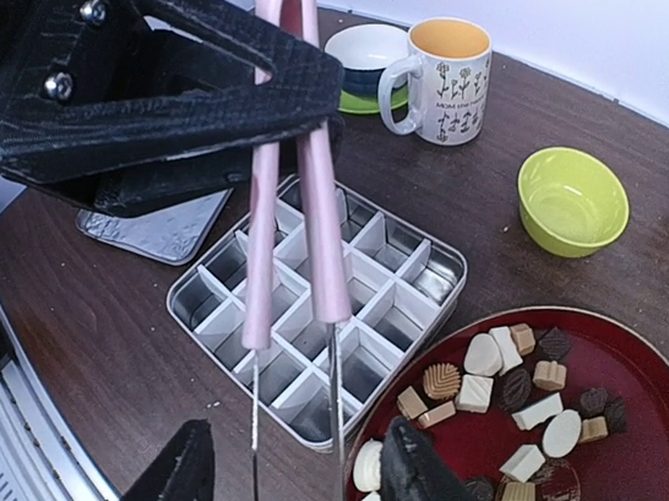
<question>If a tool sits on the right side of the mug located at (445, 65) in the camera's view and pushes it sideways, will the mug move away from the gripper?</question>
<answer>No.</answer>
<question>Where should a robot be, left or right of the mug, to push it away from the side edge of the picture it's nearest?</question>
<answer>Right.</answer>
